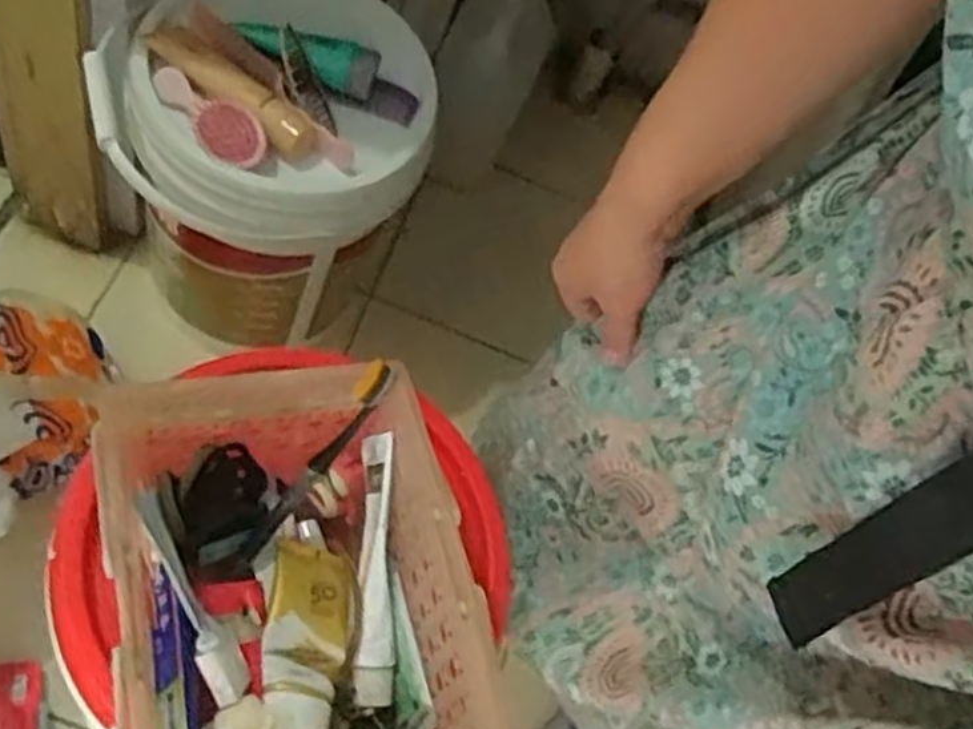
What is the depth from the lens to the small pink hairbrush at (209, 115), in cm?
87.3
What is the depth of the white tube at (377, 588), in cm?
56.4
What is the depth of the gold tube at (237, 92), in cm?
88.7
